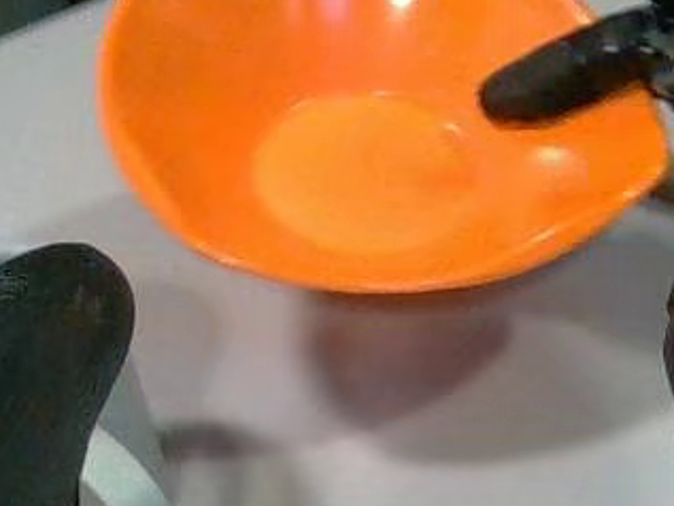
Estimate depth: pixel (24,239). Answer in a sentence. Pixel (24,239) sits about 41.8 cm away.
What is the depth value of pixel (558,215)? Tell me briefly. 28.8 cm, roughly.
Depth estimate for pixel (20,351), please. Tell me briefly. Looks like 7.2 cm.
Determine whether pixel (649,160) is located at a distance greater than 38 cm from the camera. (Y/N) N.
